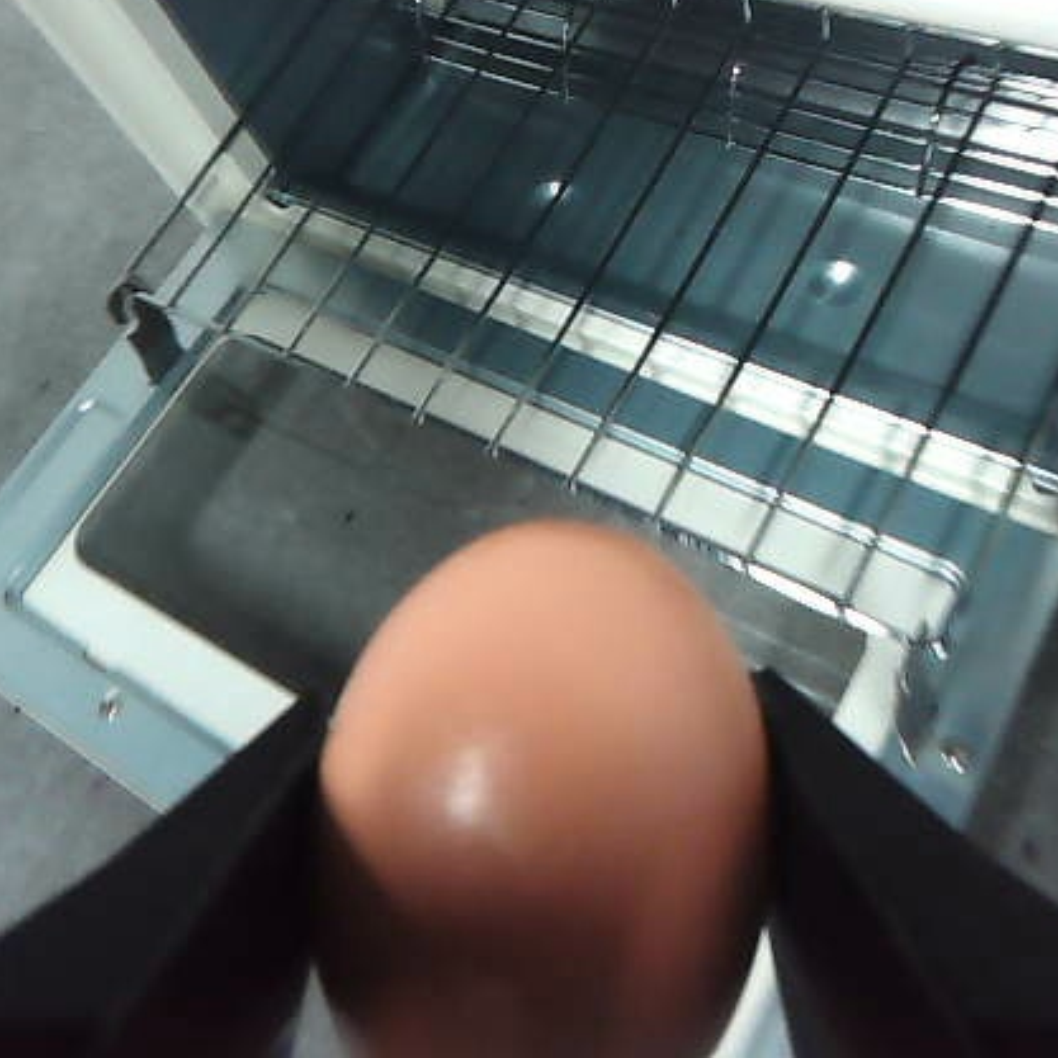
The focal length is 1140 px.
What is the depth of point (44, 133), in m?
0.51
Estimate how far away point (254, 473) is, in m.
0.39
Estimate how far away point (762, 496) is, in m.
0.33
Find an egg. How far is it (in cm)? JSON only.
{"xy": [544, 841], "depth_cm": 9.2}
